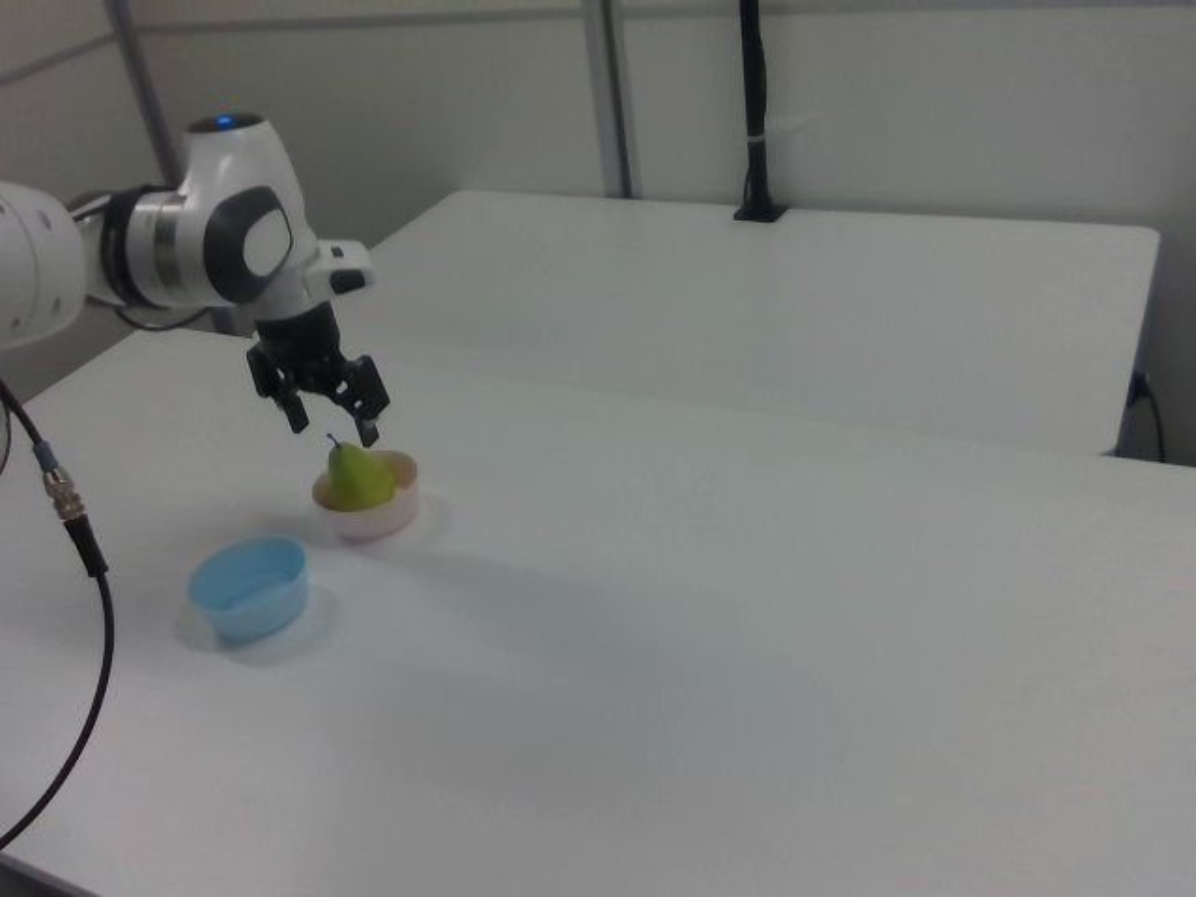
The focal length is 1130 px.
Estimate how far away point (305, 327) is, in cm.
109.0
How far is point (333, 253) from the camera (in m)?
1.087
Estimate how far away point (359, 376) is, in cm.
111.7
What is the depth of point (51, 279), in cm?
72.9
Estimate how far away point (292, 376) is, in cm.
114.7
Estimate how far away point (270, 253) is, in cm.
97.6
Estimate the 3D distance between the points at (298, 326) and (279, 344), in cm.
2.9
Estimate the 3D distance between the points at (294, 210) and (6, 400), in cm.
43.7
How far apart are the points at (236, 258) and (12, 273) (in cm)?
25.4
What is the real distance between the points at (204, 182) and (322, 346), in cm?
20.9
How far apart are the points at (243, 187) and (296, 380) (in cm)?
24.6
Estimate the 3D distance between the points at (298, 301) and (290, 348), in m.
0.054
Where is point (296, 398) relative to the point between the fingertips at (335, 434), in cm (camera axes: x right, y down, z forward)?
-4.2, -3.8, 0.0
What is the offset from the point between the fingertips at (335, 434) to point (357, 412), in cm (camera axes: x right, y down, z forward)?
3.7, -2.2, -6.0
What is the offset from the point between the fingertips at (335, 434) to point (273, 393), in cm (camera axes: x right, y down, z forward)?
-6.3, -4.3, -0.8
